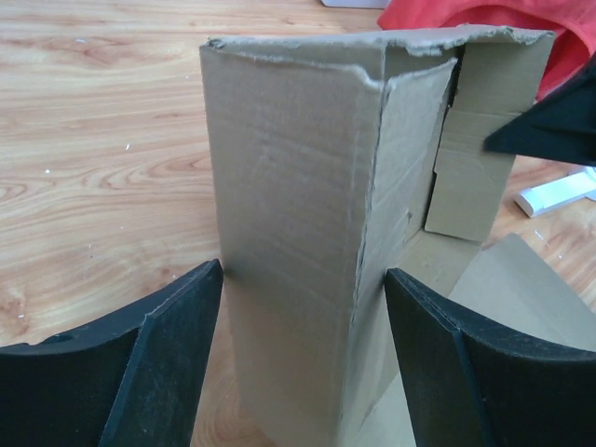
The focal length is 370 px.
- the surface at (488,275) distance to camera (centimeters): 36
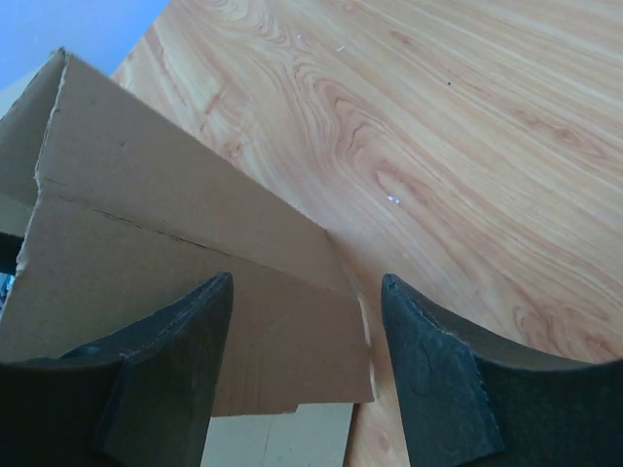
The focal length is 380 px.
- the surface at (307,302) distance to camera (centimeters): 20
